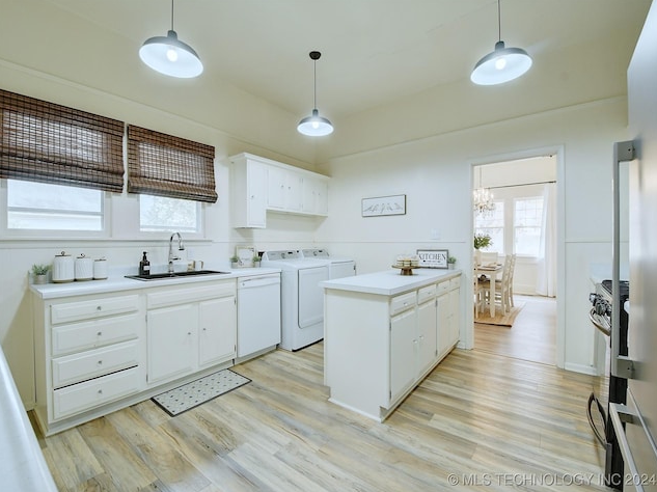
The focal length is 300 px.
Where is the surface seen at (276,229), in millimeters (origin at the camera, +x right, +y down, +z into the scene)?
(-751, -234, 4334)

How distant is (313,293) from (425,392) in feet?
5.59

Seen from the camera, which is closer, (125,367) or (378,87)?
(125,367)

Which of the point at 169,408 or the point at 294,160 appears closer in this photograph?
the point at 169,408

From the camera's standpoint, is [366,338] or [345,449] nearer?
[345,449]

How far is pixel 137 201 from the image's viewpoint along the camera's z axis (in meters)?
2.88

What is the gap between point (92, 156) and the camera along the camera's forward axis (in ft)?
8.41

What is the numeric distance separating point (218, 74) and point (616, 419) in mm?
4246

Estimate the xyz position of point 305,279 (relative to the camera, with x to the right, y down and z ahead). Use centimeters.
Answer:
(-28, 41, 364)

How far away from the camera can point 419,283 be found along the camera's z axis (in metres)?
2.52

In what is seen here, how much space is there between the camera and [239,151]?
12.6ft

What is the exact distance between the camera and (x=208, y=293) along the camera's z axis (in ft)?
9.31

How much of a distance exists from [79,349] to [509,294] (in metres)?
6.16

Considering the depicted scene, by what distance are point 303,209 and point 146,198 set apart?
2.02 metres

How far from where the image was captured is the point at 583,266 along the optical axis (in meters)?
2.98

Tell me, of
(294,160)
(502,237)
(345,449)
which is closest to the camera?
(345,449)

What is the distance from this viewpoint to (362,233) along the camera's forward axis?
452 centimetres

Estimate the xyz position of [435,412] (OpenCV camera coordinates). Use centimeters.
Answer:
(81, 126, 228)

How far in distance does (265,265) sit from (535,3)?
11.9 ft

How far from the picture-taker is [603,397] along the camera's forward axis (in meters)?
1.88

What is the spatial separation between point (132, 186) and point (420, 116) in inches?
137

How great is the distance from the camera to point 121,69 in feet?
9.12

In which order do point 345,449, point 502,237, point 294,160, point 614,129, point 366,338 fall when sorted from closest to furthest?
1. point 345,449
2. point 366,338
3. point 614,129
4. point 294,160
5. point 502,237
